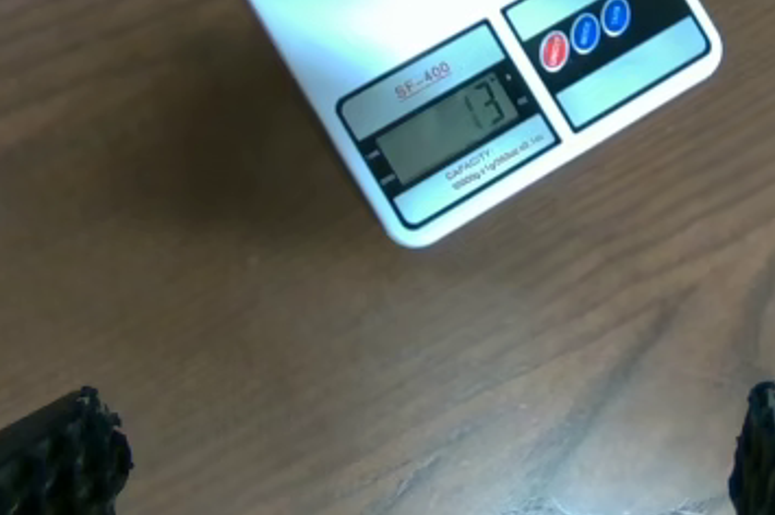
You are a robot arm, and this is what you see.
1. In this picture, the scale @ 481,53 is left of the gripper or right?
right
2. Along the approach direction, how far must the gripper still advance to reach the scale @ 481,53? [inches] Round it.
8
